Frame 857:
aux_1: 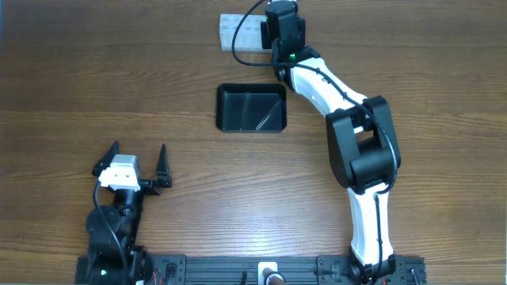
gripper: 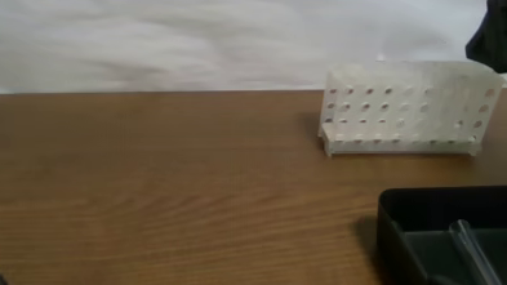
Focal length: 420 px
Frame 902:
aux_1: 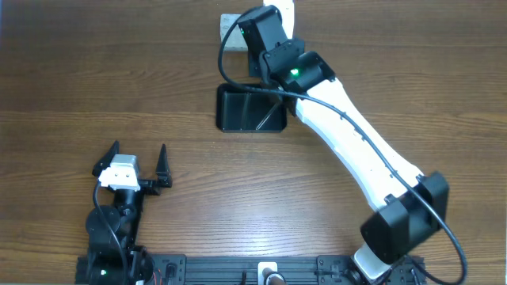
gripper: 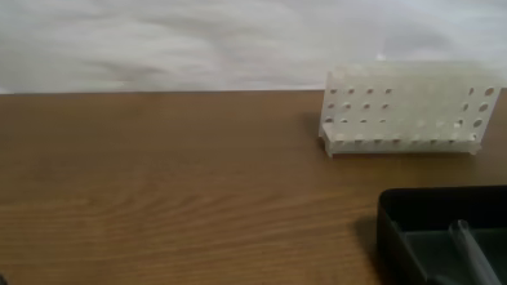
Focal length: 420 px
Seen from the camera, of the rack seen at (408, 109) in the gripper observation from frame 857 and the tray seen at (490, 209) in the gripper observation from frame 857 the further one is the rack.
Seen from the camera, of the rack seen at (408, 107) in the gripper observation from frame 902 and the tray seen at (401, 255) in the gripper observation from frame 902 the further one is the rack.
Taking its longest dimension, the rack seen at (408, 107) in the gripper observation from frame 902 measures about 189 mm.
